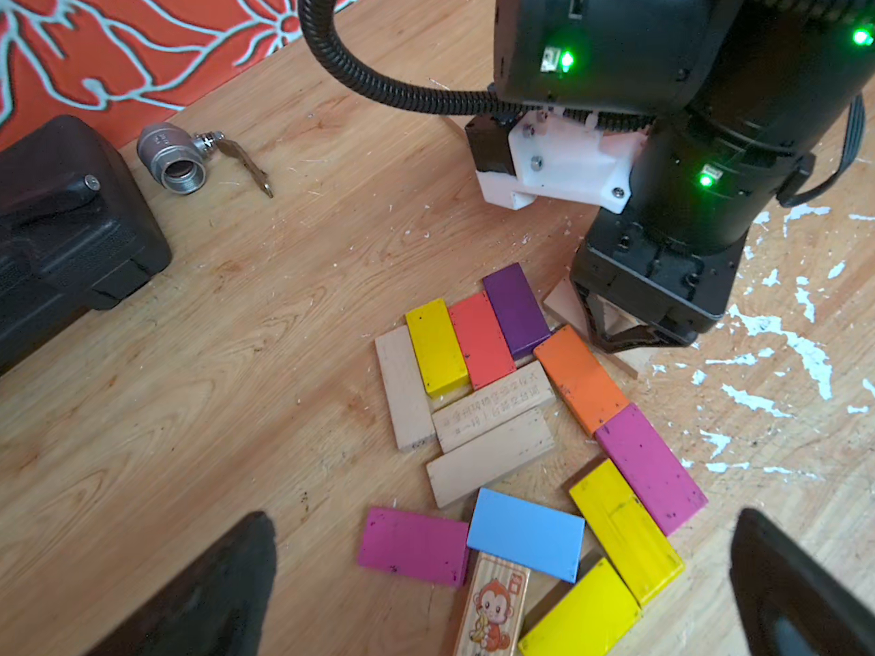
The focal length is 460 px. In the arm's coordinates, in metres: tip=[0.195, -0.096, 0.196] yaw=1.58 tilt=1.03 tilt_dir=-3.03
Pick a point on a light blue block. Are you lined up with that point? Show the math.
Light blue block: at (523, 532)
Where the gripper would land if lowered straight down: (559, 558)
Offset right in the image ≈ -0.018 m
Offset up in the image ≈ 0.011 m
Image right, in the arm's axes = (cos(yaw), sin(yaw)) = (cos(1.58), sin(1.58)) = (-0.009, 1.000)
Image up, in the arm's axes = (-sin(yaw), cos(yaw)) = (-1.000, -0.009)
Move = offset right * image right + offset up * image up = -0.018 * (-0.009, 1.000) + 0.011 * (-1.000, -0.009) = (-0.011, -0.018) m
New position = tip + move = (0.195, -0.096) + (-0.011, -0.018) = (0.184, -0.114) m
Length of the move = sqrt((-0.011)^2 + (-0.018)^2) = 0.021 m
Lined up (within 0.02 m)? 0.021 >= 0.02, so no
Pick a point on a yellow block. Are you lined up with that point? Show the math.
Yellow block: at (618, 518)
Where the gripper would land if lowered straight down: (559, 558)
Offset right in the image ≈ 0.033 m
Offset up in the image ≈ 0.017 m
Image right, in the arm's axes = (cos(yaw), sin(yaw)) = (cos(1.58), sin(1.58)) = (-0.009, 1.000)
Image up, in the arm's axes = (-sin(yaw), cos(yaw)) = (-1.000, -0.009)
Move = offset right * image right + offset up * image up = 0.033 * (-0.009, 1.000) + 0.017 * (-1.000, -0.009) = (-0.017, 0.033) m
New position = tip + move = (0.195, -0.096) + (-0.017, 0.033) = (0.178, -0.063) m
Length of the move = sqrt((-0.017)^2 + 0.033^2) = 0.037 m
Lined up (within 0.02 m)? 0.037 >= 0.02, so no
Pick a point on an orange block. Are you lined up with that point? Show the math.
Orange block: at (591, 393)
Where the gripper would land if lowered straight down: (559, 558)
Offset right in the image ≈ 0.026 m
Offset up in the image ≈ 0.081 m
Image right, in the arm's axes = (cos(yaw), sin(yaw)) = (cos(1.58), sin(1.58)) = (-0.009, 1.000)
Image up, in the arm's axes = (-sin(yaw), cos(yaw)) = (-1.000, -0.009)
Move = offset right * image right + offset up * image up = 0.026 * (-0.009, 1.000) + 0.081 * (-1.000, -0.009) = (-0.081, 0.025) m
New position = tip + move = (0.195, -0.096) + (-0.081, 0.025) = (0.114, -0.071) m
Length of the move = sqrt((-0.081)^2 + 0.025^2) = 0.085 m
Lined up (within 0.02 m)? 0.085 >= 0.02, so no
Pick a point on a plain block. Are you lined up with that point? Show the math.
Plain block: at (414, 544)
Where the gripper would land if lowered straight down: (559, 558)
Offset right in the image ≈ -0.080 m
Offset up in the image ≈ 0.007 m
Image right, in the arm's axes = (cos(yaw), sin(yaw)) = (cos(1.58), sin(1.58)) = (-0.009, 1.000)
Image up, in the arm's axes = (-sin(yaw), cos(yaw)) = (-1.000, -0.009)
Move = offset right * image right + offset up * image up = -0.080 * (-0.009, 1.000) + 0.007 * (-1.000, -0.009) = (-0.006, -0.080) m
New position = tip + move = (0.195, -0.096) + (-0.006, -0.080) = (0.189, -0.176) m
Length of the move = sqrt((-0.006)^2 + (-0.080)^2) = 0.080 m
Lined up (within 0.02 m)? 0.080 >= 0.02, so no
